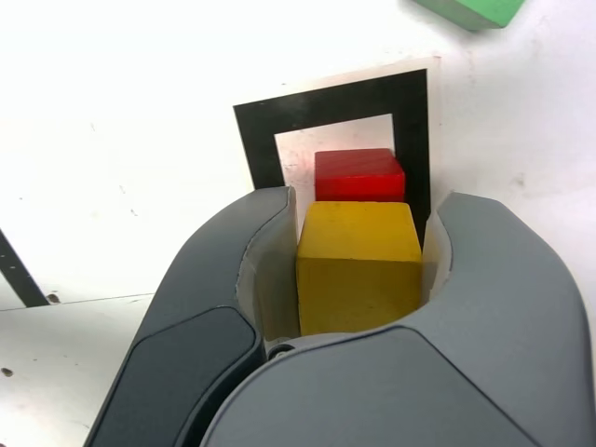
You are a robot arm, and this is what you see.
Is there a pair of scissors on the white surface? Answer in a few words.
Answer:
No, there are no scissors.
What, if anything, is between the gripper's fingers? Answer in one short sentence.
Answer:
A yellow block is between the gripper's fingers.
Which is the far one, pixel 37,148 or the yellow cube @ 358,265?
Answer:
Pixel 37,148.
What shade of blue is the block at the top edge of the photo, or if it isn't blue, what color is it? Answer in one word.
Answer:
Green
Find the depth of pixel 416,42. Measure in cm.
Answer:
16.9 centimeters.
